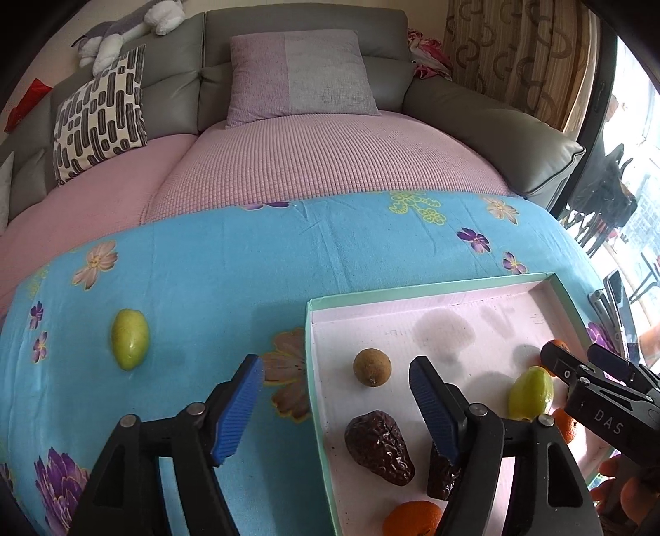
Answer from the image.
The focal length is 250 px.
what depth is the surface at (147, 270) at about 0.214 m
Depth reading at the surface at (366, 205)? about 0.293 m
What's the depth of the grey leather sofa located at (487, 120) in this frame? about 0.450 m
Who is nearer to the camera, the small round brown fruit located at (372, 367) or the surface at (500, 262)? the small round brown fruit located at (372, 367)
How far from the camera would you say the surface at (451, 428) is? about 0.065 m
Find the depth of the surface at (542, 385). about 0.129 m
